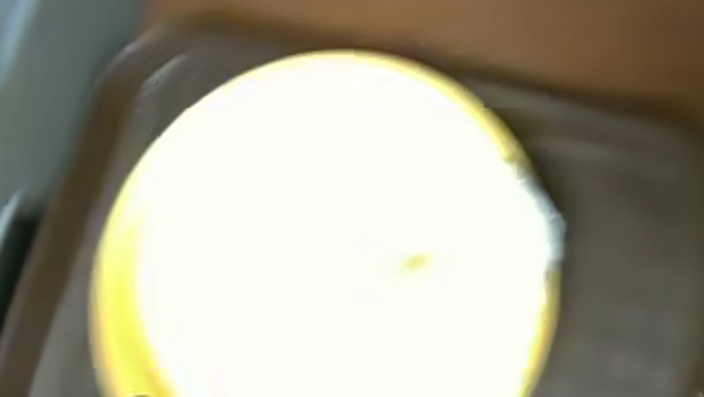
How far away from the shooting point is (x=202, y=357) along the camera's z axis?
28.6cm

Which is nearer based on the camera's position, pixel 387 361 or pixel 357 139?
pixel 387 361

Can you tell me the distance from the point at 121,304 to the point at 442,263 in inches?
5.54

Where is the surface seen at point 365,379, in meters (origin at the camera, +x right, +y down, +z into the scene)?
(0.006, 0.071, 0.260)

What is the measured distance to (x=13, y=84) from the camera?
29.7cm

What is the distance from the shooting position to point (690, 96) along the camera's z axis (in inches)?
9.77

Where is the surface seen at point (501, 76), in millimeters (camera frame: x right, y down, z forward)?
(64, -52, 276)

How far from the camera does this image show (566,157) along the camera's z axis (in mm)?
259

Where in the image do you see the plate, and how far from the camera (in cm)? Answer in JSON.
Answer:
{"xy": [328, 277], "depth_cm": 28.0}

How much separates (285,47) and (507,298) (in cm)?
15.9

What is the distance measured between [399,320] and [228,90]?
0.123 meters

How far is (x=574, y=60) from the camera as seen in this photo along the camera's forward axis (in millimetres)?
267

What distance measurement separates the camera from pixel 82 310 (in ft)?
1.061

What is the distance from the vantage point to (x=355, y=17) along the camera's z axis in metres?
0.306

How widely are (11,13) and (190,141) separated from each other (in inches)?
3.52

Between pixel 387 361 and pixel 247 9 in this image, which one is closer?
pixel 387 361

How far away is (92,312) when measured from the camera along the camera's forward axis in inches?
12.66

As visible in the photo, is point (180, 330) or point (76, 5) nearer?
point (180, 330)
